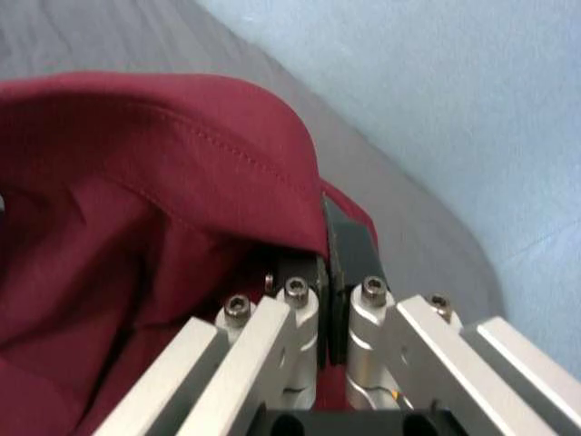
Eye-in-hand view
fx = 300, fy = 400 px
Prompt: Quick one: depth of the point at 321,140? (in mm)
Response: approx. 417 millimetres

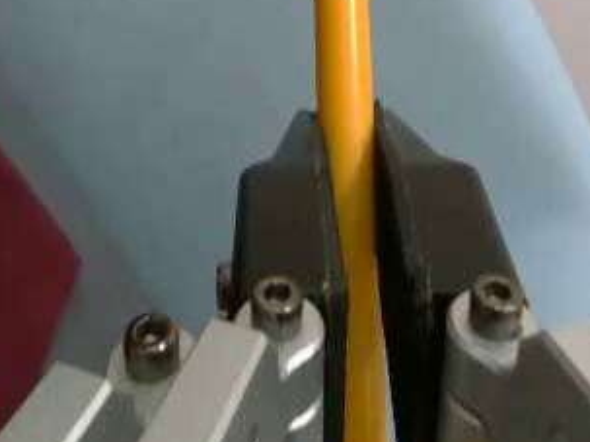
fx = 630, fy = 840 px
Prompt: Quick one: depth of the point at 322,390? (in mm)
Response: approx. 90 millimetres

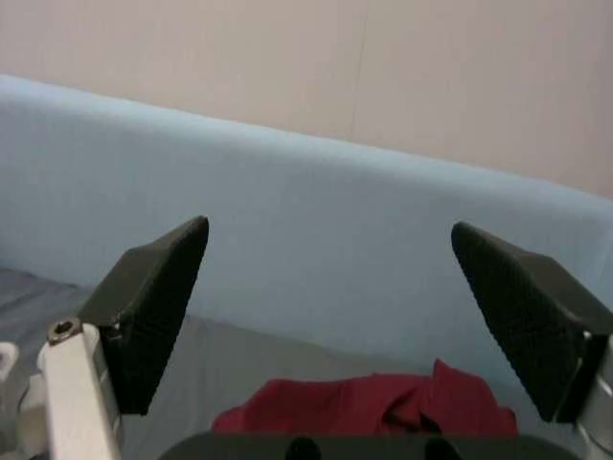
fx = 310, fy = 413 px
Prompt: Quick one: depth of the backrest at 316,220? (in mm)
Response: approx. 611 millimetres

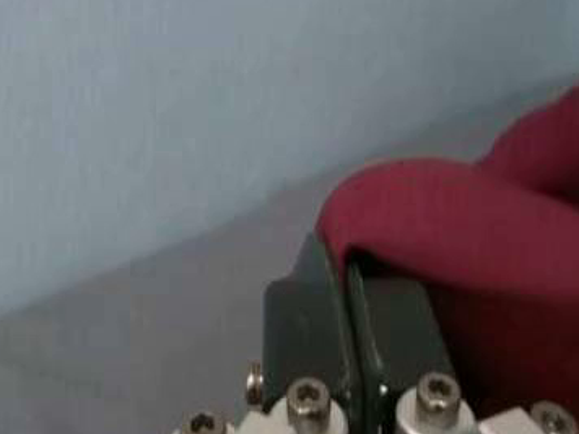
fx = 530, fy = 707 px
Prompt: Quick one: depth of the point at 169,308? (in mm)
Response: approx. 390 millimetres

